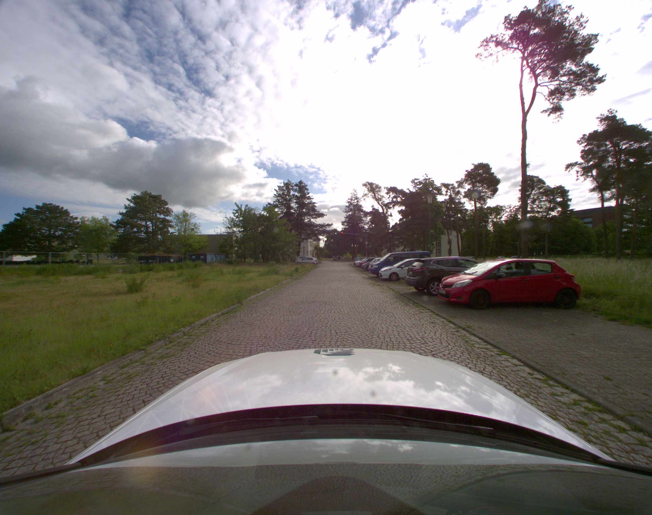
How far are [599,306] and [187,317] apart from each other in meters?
11.0

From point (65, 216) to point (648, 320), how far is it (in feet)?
341

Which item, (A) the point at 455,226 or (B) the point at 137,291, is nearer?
(B) the point at 137,291

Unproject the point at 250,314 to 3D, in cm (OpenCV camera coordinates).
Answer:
(-224, 161, 685)

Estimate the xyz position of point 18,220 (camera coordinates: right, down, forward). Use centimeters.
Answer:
(-7949, -902, 6220)

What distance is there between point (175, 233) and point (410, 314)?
71666 mm

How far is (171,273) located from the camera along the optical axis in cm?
2193

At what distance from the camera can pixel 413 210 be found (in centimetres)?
4309

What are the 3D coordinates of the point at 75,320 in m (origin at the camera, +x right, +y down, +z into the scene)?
(-6.10, 1.52, 5.84)

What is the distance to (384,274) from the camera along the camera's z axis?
16511 millimetres

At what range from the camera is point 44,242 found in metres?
62.0

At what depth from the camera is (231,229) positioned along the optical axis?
1520 inches

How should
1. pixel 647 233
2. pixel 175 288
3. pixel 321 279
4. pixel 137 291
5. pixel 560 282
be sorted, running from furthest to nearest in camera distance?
1. pixel 647 233
2. pixel 321 279
3. pixel 175 288
4. pixel 137 291
5. pixel 560 282

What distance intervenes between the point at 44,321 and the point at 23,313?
2.68m

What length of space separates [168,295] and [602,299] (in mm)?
14472

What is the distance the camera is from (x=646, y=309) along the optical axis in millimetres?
5942

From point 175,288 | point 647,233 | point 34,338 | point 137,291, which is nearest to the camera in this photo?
point 34,338

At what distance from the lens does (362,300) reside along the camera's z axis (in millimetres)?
8503

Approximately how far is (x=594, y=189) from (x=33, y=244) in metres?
118

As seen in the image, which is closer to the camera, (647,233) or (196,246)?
(196,246)

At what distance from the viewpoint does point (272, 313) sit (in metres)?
6.82

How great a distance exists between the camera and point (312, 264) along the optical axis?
39732 mm

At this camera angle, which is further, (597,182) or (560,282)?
(597,182)
